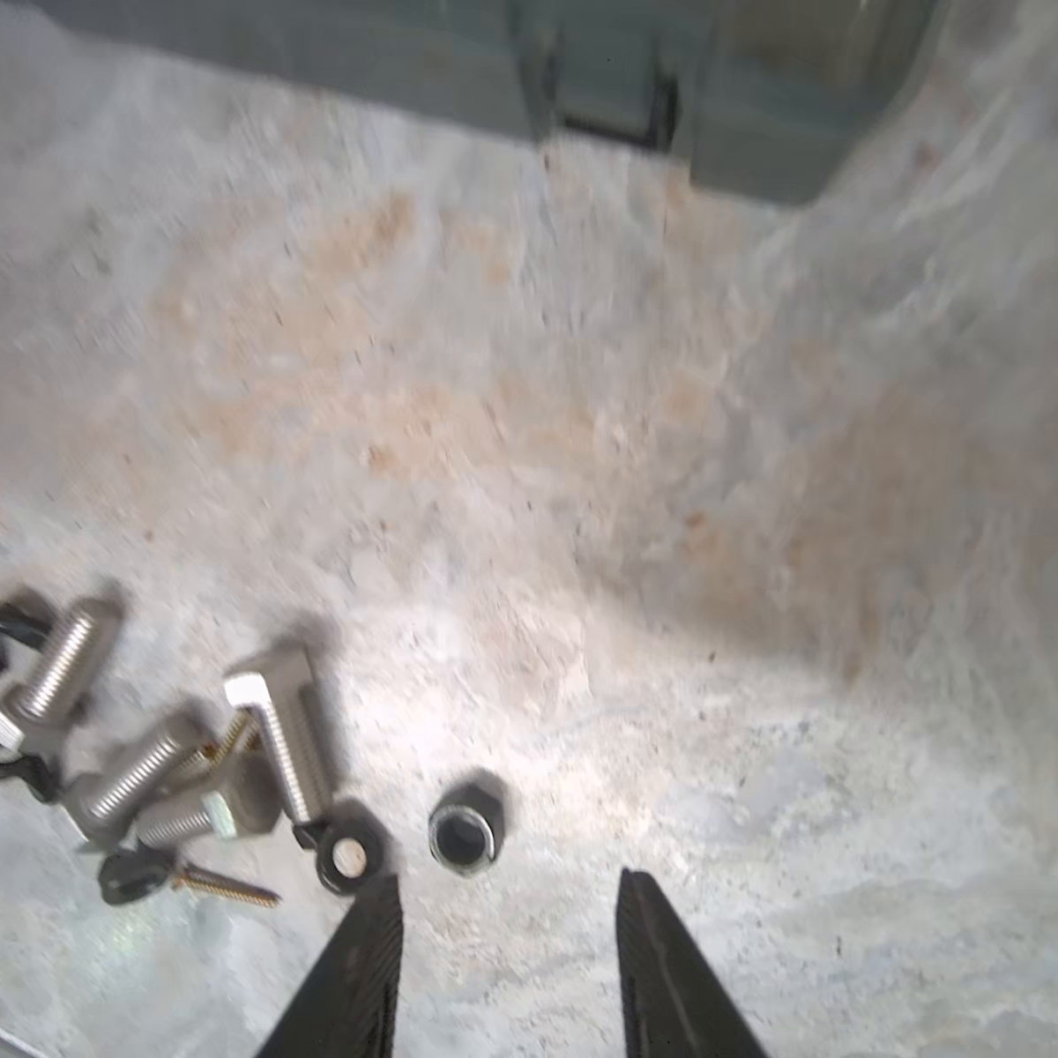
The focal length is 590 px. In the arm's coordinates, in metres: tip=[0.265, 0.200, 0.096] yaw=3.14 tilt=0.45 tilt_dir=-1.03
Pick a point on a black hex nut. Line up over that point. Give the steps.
Black hex nut: at (465, 830)
Where the gripper would land: (571, 726)
Gap right in the image: about -0.031 m
Gap up in the image: about -0.030 m
Image right, in the arm's axes = (cos(yaw), sin(yaw)) = (cos(3.14), sin(3.14)) = (-1.000, 0.002)
Image up, in the arm's axes = (-sin(yaw), cos(yaw)) = (-0.002, -1.000)
Move = gap right * image right + gap up * image up = -0.031 * (-1.000, 0.002) + (-0.030) * (-0.002, -1.000) = (0.031, 0.030) m
New position = tip + move = (0.265, 0.200) + (0.031, 0.030) = (0.296, 0.230) m
Length of the move = sqrt(0.031^2 + 0.030^2) = 0.043 m
Lined up to begin with (within 0.02 m)? 0.043 >= 0.02, so no
